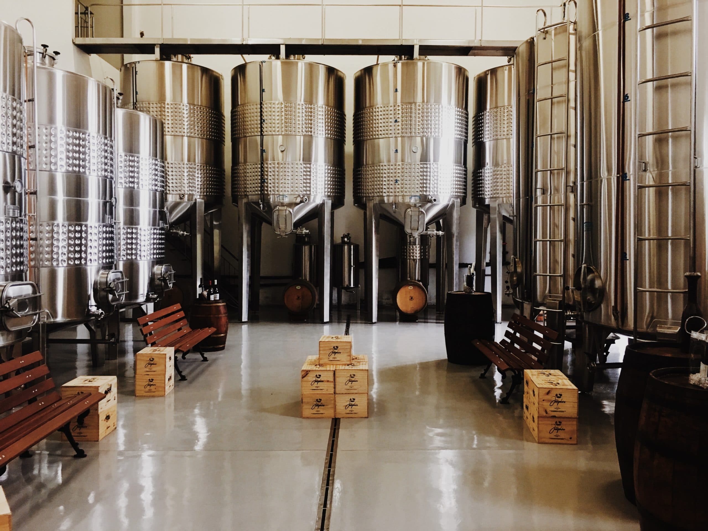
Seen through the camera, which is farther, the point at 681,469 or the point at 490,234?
the point at 490,234

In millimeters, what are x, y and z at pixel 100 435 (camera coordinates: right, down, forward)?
(-1710, 1145, 3879)

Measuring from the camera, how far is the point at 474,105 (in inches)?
383

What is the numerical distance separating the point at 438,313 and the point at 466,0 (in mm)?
6090

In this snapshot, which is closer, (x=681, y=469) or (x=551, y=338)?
(x=681, y=469)

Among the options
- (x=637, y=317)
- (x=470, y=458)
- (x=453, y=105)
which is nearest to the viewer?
(x=470, y=458)

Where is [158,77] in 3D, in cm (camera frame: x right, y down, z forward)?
(-303, -292, 895)

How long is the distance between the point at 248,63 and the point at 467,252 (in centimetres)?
546

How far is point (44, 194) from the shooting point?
5.08 meters

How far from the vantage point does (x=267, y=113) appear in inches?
354

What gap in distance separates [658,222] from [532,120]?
85.6 inches

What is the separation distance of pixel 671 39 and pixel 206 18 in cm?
924

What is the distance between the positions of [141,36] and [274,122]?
9.28ft

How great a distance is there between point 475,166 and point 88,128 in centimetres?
631

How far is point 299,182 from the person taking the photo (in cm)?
903

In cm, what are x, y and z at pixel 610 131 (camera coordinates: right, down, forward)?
(199, -104, 448)

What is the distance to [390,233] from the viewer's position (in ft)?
37.7

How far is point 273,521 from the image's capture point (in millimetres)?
2793

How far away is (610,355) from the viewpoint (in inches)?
268

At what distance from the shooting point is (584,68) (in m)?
4.82

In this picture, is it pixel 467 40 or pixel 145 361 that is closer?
pixel 145 361

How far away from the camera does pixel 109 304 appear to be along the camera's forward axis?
5664 millimetres

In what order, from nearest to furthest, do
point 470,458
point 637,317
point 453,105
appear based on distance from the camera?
point 470,458, point 637,317, point 453,105
